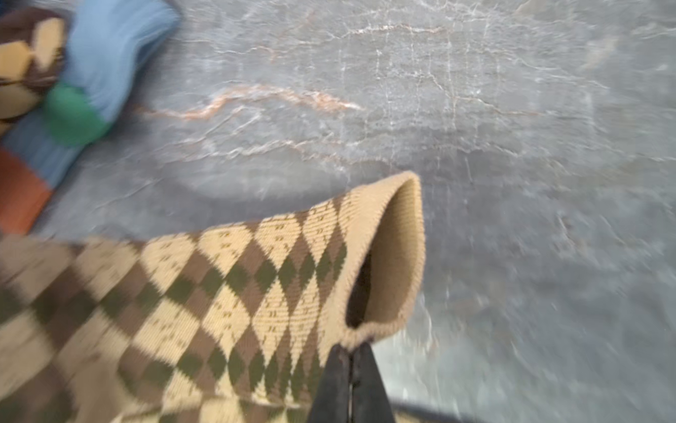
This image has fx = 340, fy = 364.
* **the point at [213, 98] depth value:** 22.9 cm
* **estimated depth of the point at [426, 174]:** 19.8 cm
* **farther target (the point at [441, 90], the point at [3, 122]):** the point at [3, 122]
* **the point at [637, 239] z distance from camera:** 17.6 cm
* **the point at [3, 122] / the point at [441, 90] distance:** 29.5 cm
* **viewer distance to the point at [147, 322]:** 21.4 cm
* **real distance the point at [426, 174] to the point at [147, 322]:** 18.5 cm
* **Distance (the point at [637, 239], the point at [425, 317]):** 11.6 cm
